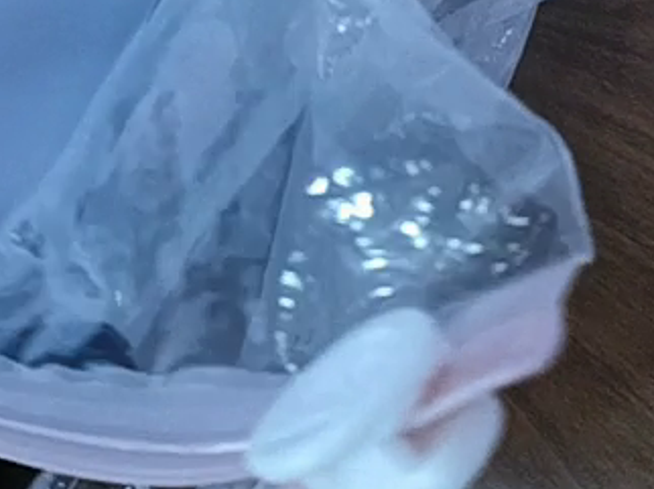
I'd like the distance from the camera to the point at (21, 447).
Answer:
roughly 10.9 cm
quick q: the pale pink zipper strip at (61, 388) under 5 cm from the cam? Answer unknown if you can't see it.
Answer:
no
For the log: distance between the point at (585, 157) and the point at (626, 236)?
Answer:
roughly 3.7 cm
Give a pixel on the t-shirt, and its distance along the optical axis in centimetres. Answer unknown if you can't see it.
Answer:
unknown
